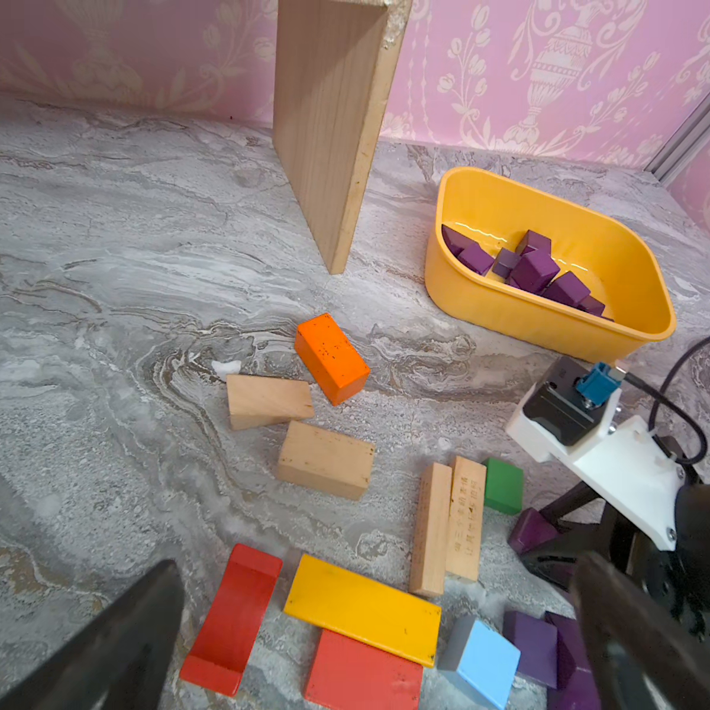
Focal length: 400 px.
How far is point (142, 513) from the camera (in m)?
0.240
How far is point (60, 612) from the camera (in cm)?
20.7
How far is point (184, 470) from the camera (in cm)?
25.9
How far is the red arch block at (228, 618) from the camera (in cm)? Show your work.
Physical size ≈ 2.8 cm
Edges: (209, 611), (259, 630)
Size in pixels = √((259 − 209)² + (630 − 611)²) = 53 px
Distance = focal length × physical size / size in pixels = 400 × 2.8 / 53 = 21.1 cm
